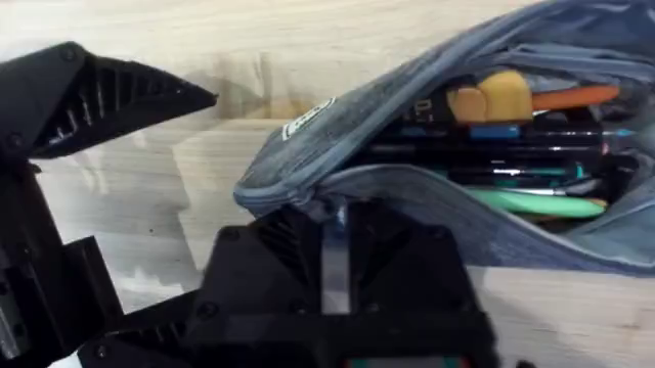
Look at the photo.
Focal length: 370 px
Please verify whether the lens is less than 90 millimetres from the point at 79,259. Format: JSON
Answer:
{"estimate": false}
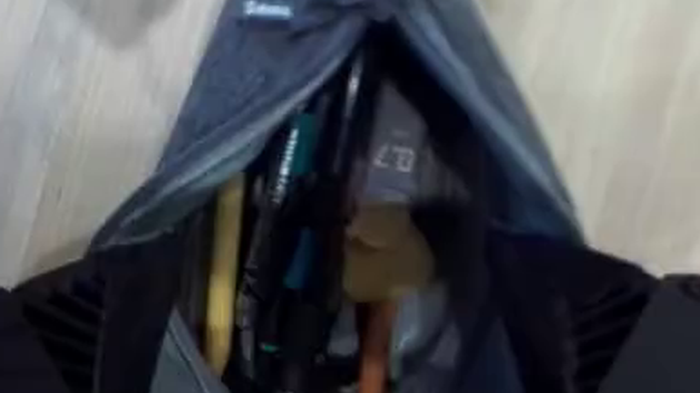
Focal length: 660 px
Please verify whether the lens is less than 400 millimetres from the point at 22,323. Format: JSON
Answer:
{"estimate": true}
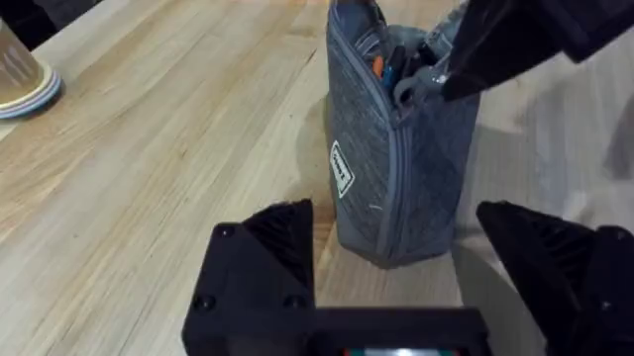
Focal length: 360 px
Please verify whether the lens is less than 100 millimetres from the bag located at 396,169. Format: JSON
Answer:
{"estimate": false}
